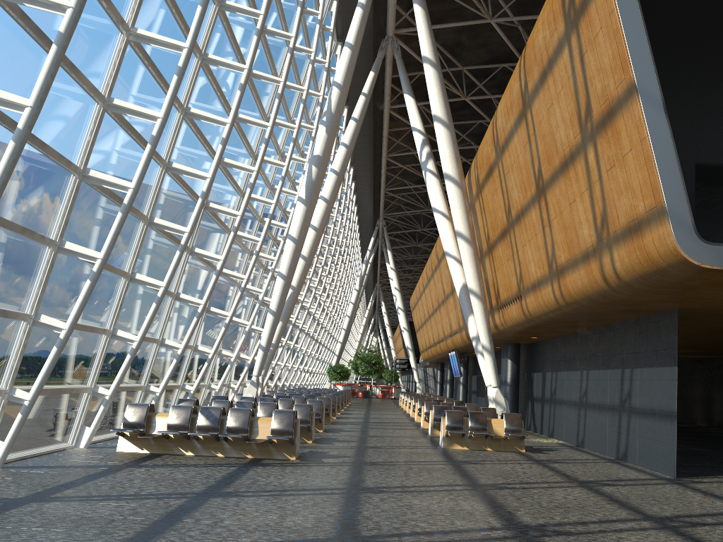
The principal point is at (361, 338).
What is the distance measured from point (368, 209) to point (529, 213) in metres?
33.6

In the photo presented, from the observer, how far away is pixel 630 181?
332 inches

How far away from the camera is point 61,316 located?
389 inches

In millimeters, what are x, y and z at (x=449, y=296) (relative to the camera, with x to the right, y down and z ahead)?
(3808, -1812, 26969)

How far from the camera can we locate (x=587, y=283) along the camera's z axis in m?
10.8

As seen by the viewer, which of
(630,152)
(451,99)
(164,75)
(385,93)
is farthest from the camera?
(451,99)

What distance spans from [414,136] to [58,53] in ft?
57.1

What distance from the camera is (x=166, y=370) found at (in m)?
15.6

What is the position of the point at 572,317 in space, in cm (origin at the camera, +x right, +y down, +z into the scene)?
(461, -45, 1356)

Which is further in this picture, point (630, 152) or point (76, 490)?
point (630, 152)

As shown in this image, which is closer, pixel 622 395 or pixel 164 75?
pixel 164 75

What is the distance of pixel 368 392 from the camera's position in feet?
167

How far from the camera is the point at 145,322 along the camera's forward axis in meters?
11.6

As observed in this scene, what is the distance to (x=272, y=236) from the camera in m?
22.4

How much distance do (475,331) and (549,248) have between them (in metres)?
8.09

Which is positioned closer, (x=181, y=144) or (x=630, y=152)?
(x=630, y=152)

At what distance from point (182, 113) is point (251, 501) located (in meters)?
7.98

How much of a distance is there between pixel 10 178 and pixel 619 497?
9077 mm

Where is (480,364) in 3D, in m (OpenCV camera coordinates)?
(3.84, 0.84, 20.10)

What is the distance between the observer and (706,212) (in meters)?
15.8

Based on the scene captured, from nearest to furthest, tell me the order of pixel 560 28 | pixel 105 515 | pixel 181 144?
pixel 105 515 < pixel 560 28 < pixel 181 144

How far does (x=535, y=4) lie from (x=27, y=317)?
25180 mm

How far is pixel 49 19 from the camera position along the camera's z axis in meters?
7.56
